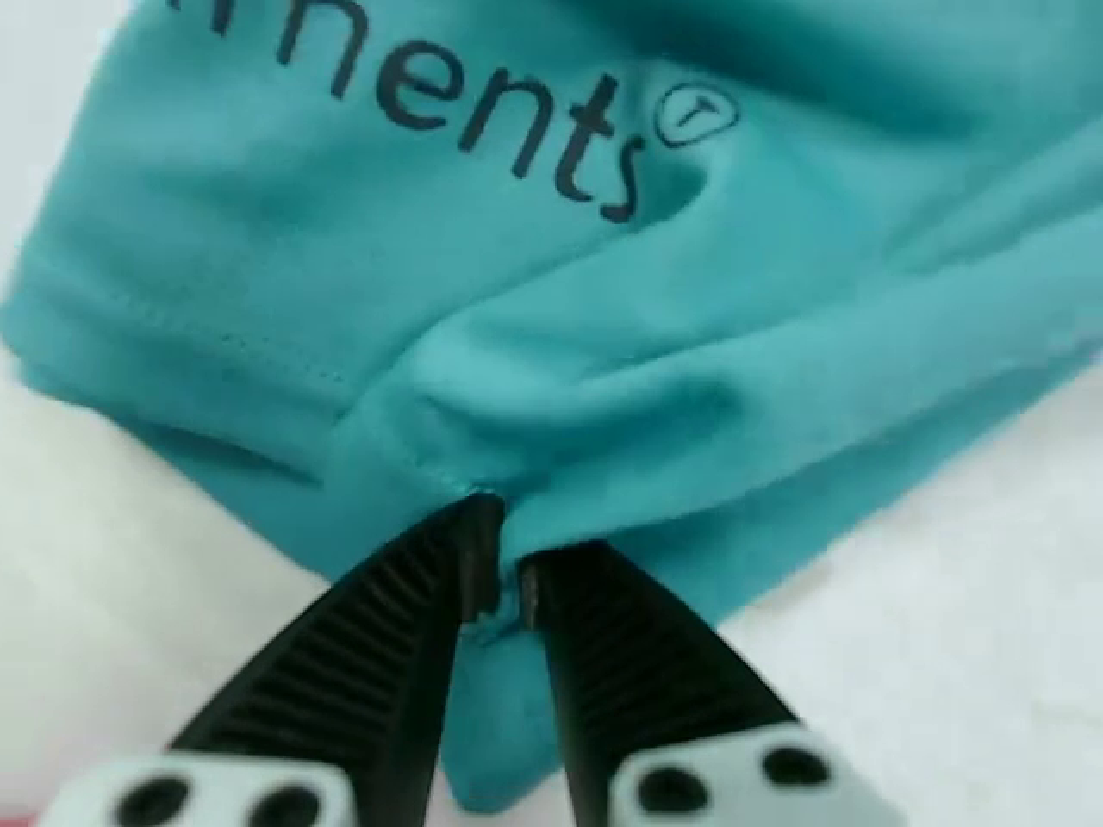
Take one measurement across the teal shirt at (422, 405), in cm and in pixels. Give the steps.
Actual size ~ 14.6 cm
Edge pixels: (90, 405), (1022, 405)
Size in the image = 1022 - 90 = 932 px
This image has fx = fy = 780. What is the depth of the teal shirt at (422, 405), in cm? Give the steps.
Depth = focal length * actual size / size in the image = 780 * 14.6 / 932 = 12.2 cm
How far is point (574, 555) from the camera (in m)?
0.120
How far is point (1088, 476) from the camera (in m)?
0.111
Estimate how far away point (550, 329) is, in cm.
11.8
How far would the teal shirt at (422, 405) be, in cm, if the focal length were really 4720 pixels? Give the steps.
Depth = focal length * actual size / size in the image = 4720 * 14.6 / 932 = 73.9 cm
